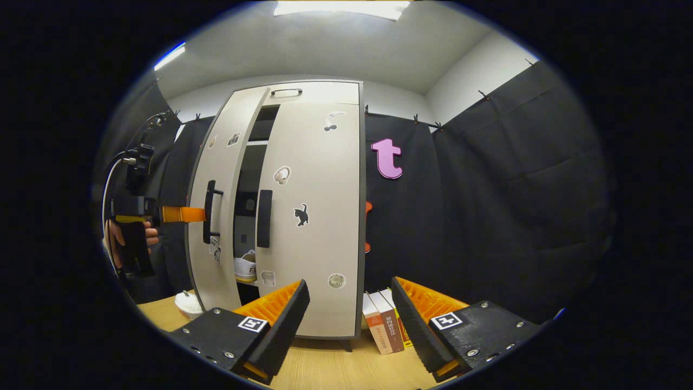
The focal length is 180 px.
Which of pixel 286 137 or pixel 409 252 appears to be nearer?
pixel 286 137

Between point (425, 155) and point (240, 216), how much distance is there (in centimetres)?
111.4

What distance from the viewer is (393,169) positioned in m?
0.973

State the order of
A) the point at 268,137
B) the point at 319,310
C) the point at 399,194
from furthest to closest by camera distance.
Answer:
the point at 399,194 > the point at 268,137 > the point at 319,310

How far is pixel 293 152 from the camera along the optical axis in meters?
0.443

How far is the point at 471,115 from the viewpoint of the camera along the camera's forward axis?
69.4cm

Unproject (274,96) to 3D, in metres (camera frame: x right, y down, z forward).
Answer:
(-0.269, -0.429, 0.491)

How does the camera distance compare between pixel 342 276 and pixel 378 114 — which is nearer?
pixel 342 276

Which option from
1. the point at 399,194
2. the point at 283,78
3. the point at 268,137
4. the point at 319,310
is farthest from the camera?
the point at 283,78

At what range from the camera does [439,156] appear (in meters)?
1.001

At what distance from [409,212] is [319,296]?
2.319 feet

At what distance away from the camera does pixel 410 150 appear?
39.96 inches

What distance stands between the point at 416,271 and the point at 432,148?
0.875m

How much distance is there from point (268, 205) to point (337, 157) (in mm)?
225

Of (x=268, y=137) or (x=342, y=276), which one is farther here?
(x=268, y=137)

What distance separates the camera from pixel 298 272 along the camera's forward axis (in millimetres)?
392

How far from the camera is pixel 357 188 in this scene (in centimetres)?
44.4

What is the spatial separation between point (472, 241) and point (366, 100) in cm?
176.5

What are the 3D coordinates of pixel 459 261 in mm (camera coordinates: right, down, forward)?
(608, 386, 735)

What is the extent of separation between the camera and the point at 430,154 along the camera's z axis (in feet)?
3.258

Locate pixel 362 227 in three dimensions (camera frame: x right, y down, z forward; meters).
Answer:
(0.037, 0.082, 0.430)

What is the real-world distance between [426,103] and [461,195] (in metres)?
1.647

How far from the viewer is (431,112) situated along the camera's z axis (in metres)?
1.639
